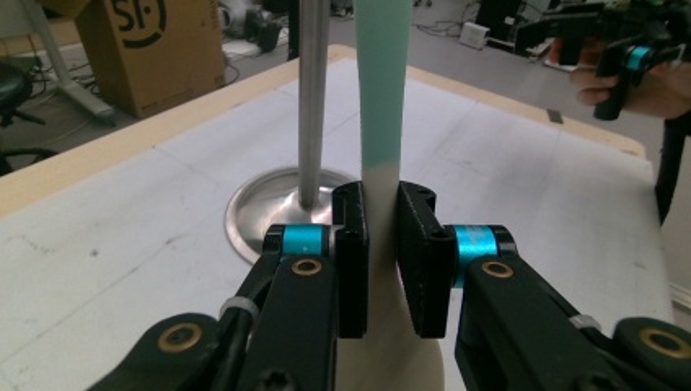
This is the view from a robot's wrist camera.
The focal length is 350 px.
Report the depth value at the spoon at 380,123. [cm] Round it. Looks like 9 centimetres.
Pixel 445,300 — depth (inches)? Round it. I'd say 3 inches.
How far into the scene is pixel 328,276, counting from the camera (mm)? Around 65 millimetres.
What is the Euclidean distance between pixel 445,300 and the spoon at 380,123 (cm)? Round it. About 5 centimetres apart.
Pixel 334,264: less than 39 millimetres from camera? no
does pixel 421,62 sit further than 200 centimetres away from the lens yes
